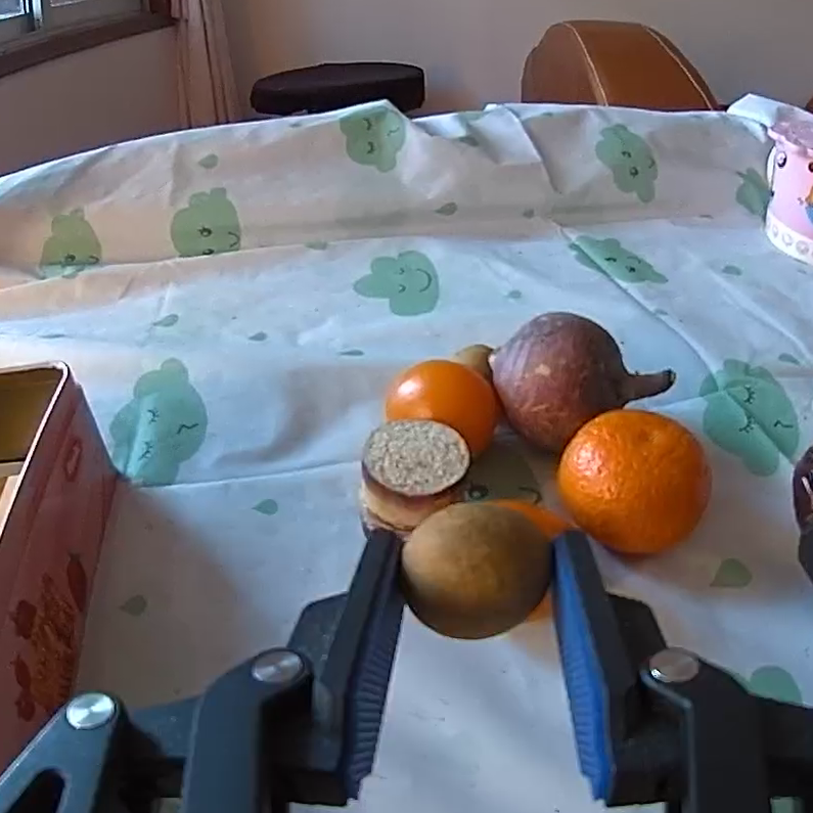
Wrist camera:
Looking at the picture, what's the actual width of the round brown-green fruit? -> That'd be about 3 cm.
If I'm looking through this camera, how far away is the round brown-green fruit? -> About 10 cm.
